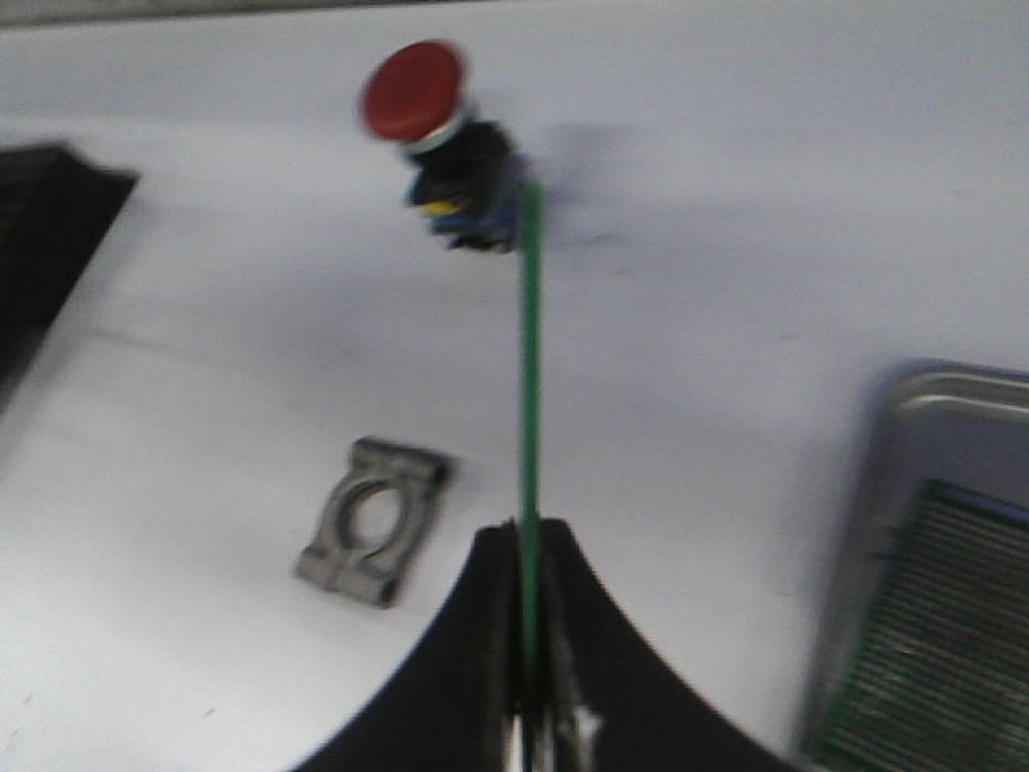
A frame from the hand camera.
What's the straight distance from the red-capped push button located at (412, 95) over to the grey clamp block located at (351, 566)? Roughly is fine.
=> 16 cm.
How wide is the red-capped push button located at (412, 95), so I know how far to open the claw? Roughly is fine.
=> 4 cm.
